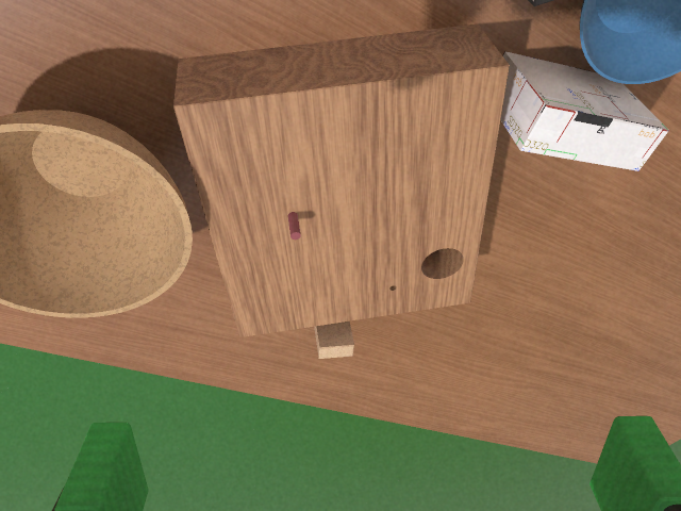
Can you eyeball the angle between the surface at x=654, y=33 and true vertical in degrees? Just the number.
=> 44
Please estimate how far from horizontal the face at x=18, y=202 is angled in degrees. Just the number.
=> 54
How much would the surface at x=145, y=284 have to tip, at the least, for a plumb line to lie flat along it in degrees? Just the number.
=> 15
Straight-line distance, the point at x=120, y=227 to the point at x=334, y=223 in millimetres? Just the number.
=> 127
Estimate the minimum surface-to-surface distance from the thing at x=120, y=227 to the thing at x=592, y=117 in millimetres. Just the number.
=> 170
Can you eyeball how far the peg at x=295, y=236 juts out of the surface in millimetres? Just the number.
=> 17
